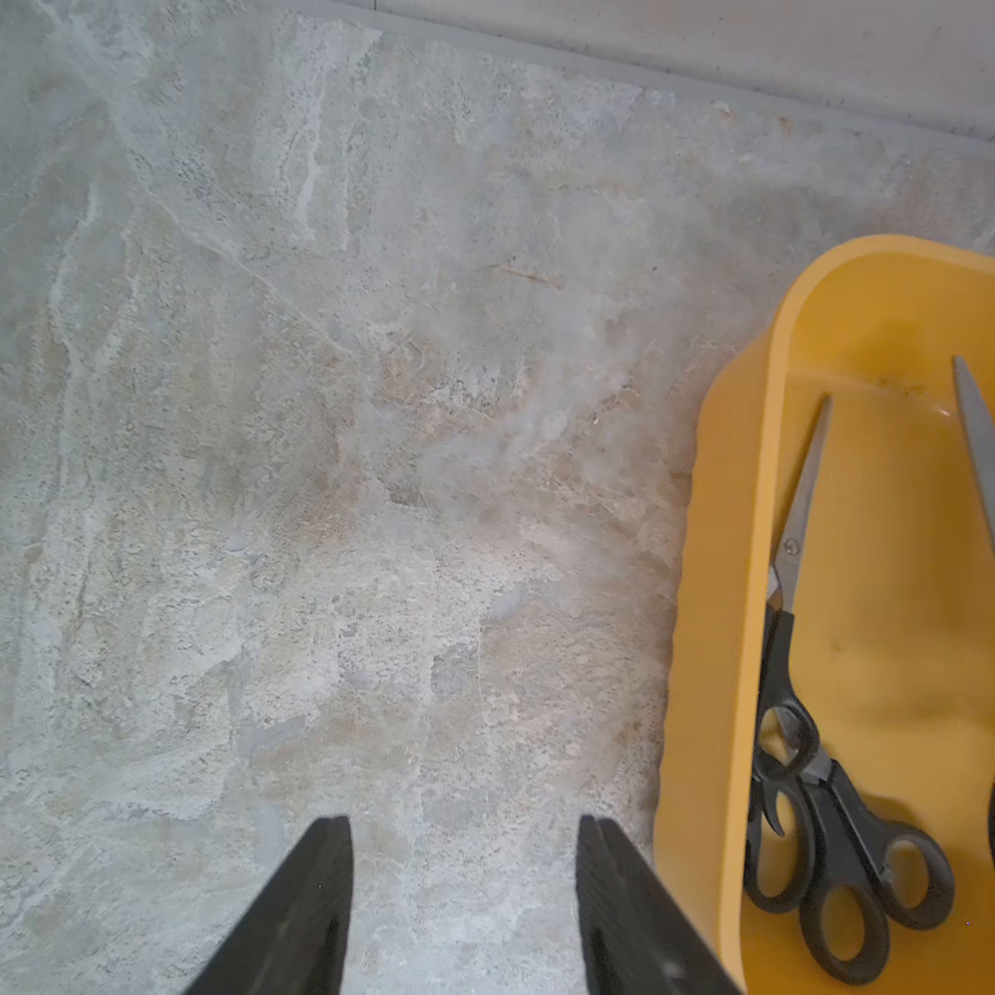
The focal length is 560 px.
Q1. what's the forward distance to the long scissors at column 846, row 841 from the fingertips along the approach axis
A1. 7.2 centimetres

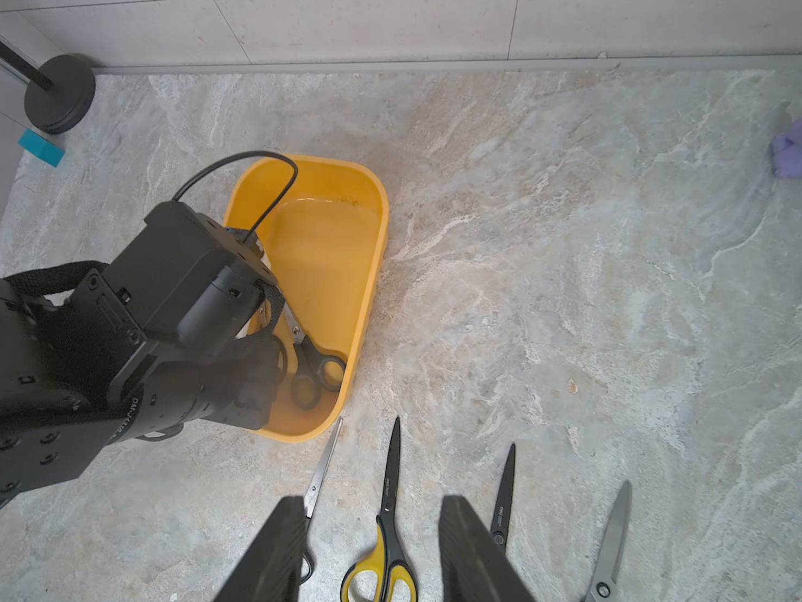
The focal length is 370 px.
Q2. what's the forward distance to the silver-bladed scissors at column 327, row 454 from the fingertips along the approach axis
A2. 20.8 centimetres

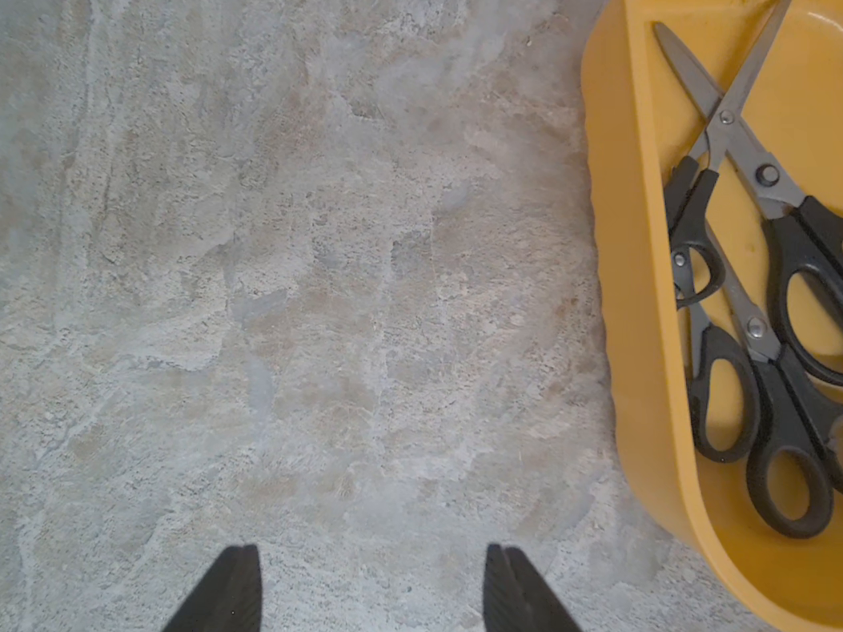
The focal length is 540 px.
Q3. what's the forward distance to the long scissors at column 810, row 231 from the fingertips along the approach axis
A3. 14.9 centimetres

